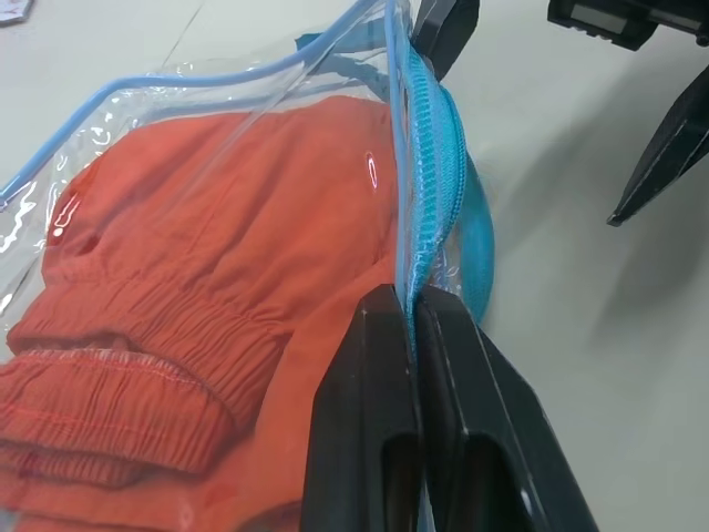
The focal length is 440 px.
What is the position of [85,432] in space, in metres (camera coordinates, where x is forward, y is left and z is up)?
(0.121, 0.076, -0.047)

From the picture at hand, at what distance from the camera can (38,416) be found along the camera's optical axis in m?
0.125

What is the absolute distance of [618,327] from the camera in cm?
16.1

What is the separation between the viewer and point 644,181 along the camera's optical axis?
139mm

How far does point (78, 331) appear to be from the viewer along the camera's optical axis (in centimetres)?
13.7

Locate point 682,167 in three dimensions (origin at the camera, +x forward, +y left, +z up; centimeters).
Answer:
(13.4, -10.3, 3.1)

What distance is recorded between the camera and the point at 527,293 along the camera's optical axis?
0.574ft

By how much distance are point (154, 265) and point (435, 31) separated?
4.83 inches

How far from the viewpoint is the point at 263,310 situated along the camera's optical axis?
13.4 centimetres

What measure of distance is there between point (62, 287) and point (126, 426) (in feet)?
0.216

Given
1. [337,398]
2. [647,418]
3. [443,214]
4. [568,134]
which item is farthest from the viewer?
[568,134]

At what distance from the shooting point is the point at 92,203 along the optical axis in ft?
0.608

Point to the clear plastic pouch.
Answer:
(223,100)

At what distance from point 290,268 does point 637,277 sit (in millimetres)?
136

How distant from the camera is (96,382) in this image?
0.127 meters

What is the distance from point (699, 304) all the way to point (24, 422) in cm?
23.0

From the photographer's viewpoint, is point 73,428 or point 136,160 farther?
point 136,160

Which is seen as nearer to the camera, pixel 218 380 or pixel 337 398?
pixel 337 398
